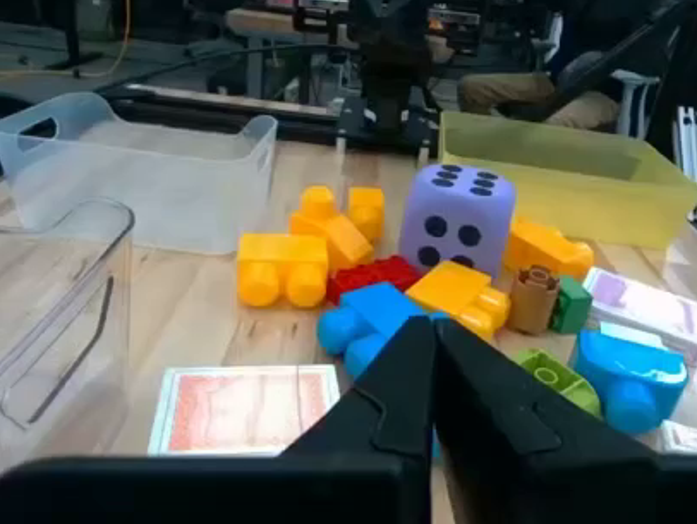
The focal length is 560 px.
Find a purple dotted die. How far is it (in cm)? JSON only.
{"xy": [459, 208], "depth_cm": 40.6}
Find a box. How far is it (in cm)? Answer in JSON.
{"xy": [605, 189], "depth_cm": 52.0}
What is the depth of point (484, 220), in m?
0.405
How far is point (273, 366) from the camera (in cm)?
30.2
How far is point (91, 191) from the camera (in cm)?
42.5
